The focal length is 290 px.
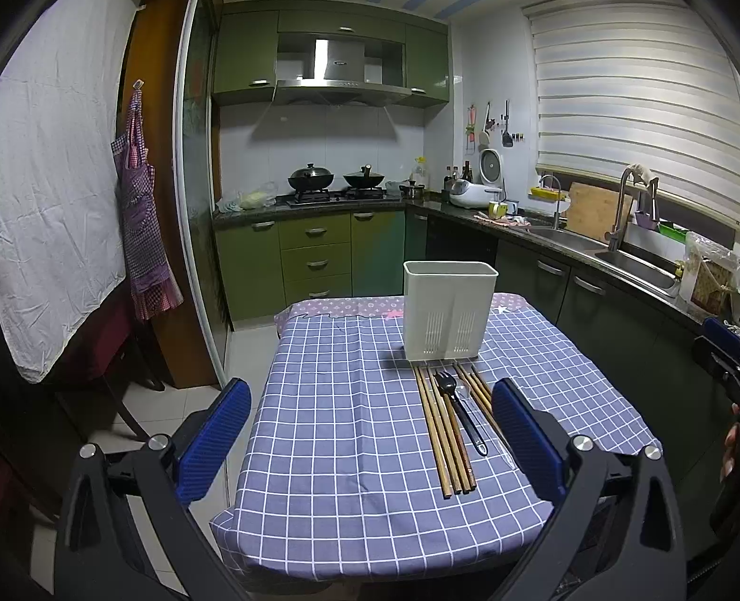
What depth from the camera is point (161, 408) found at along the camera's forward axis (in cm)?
117.3

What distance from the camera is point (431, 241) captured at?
1723 mm

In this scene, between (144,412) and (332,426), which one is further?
(144,412)

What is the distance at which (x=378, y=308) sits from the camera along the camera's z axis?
662 mm

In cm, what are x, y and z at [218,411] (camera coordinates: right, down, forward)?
(-5.2, 3.8, 8.6)

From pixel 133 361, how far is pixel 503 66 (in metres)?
3.05

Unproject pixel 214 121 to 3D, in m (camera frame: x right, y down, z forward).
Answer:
(-1.096, -1.263, 1.549)

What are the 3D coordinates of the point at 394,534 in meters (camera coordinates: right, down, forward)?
(0.024, 0.232, 0.219)

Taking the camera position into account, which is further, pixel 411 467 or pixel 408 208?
pixel 408 208

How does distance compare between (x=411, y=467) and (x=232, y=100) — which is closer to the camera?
(x=411, y=467)

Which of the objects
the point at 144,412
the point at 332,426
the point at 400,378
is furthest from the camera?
the point at 144,412

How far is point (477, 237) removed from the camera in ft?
4.37

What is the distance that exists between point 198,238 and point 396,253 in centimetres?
133.6

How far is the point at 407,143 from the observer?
2.29 m

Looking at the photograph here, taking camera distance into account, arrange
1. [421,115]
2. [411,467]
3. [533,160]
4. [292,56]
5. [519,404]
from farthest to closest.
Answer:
[421,115] → [292,56] → [533,160] → [411,467] → [519,404]

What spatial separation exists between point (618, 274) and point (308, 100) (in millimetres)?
2195

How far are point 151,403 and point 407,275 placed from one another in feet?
5.22

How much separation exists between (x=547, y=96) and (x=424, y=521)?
2.07 meters

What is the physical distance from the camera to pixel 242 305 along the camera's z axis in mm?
1844

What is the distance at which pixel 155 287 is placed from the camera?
101.8 cm

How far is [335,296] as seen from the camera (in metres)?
2.06

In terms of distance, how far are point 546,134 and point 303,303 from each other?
1757 mm

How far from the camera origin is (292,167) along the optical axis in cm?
203.7
